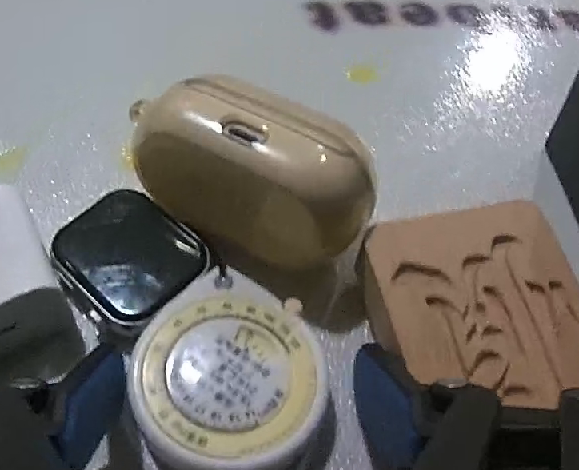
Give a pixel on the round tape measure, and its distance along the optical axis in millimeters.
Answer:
(229, 391), 147 millimeters

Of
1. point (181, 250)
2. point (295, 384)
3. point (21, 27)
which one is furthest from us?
point (21, 27)

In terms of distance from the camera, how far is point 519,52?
267mm

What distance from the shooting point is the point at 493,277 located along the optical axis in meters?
0.167

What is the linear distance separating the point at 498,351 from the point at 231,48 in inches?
6.73

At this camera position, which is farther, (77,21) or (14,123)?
(77,21)

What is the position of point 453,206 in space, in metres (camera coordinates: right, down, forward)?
(0.059, -0.010, 0.209)

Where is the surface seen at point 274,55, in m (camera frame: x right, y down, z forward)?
(-0.006, -0.078, 0.251)

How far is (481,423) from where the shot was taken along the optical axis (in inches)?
3.48

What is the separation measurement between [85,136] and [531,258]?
164mm

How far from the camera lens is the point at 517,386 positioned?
0.148 metres

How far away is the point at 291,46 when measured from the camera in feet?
0.837

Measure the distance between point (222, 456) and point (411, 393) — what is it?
5.4 cm

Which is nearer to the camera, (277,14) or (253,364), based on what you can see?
(253,364)

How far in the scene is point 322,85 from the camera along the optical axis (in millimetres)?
241

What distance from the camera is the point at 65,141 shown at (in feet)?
0.703

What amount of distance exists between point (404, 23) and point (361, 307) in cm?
15.6

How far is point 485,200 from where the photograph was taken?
21.2 cm
